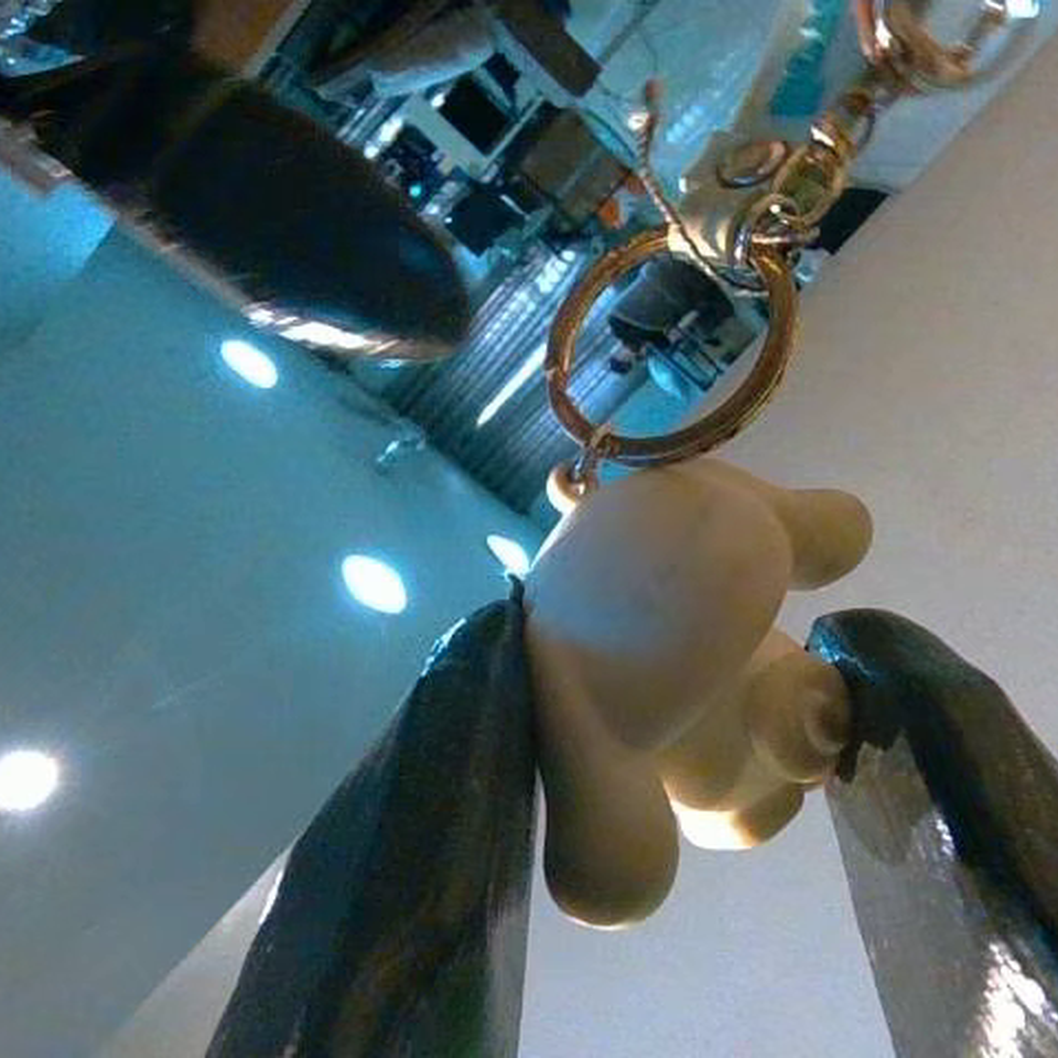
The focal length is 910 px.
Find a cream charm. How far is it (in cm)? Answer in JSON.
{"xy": [666, 664], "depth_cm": 8.5}
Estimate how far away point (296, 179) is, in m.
0.134
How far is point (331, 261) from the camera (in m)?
0.135
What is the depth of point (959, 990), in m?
0.067
